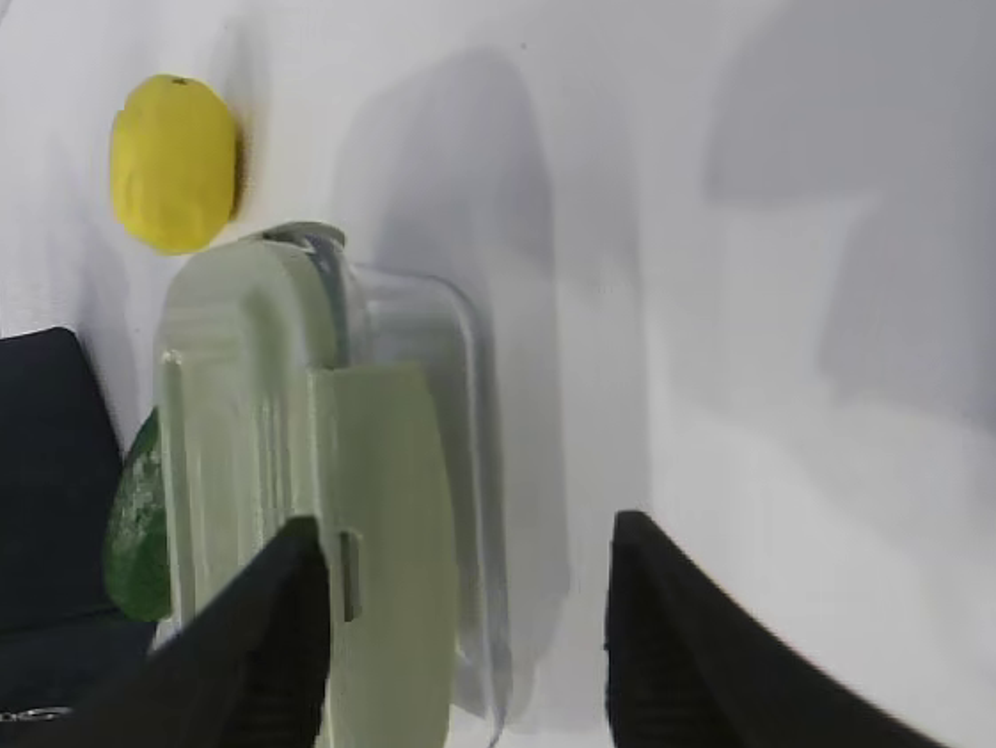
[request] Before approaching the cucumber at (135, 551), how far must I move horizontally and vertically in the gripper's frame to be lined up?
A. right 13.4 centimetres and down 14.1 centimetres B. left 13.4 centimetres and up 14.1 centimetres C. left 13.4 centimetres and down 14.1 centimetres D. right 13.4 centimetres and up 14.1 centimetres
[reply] C. left 13.4 centimetres and down 14.1 centimetres
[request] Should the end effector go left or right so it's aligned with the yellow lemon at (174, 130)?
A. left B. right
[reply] A. left
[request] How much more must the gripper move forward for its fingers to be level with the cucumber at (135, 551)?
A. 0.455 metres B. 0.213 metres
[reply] B. 0.213 metres
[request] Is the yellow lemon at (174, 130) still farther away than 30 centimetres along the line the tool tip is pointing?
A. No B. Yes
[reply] A. No
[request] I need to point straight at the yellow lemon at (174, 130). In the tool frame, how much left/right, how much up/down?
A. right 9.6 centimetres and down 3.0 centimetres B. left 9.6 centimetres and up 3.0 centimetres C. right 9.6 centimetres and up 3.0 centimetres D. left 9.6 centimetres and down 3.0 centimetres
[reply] B. left 9.6 centimetres and up 3.0 centimetres
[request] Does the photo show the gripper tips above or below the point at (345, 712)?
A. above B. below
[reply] A. above
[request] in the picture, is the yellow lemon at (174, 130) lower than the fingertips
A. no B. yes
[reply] A. no
